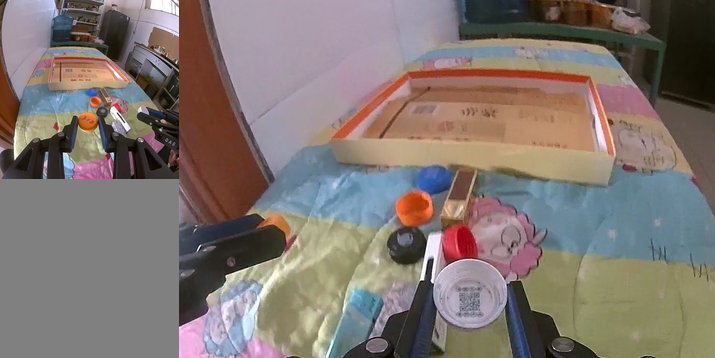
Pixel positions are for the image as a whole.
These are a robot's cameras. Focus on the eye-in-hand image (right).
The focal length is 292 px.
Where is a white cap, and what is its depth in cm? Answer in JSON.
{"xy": [469, 292], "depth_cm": 11.6}
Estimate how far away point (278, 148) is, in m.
0.325
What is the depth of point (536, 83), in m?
0.408
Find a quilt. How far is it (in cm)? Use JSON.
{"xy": [643, 231], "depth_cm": 21.0}
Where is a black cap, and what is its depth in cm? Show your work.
Position in the image: (406, 243)
Edges: (405, 265), (407, 227)
Size in pixels = √((407 − 405)² + (265 − 227)²) = 38 px
True size ≈ 2.9 cm
Distance = focal length × true size ÷ size in pixels = 292 × 2.9 ÷ 38 = 22.3 cm
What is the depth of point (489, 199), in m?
0.249
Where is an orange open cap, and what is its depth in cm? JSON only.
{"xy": [414, 208], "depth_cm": 24.6}
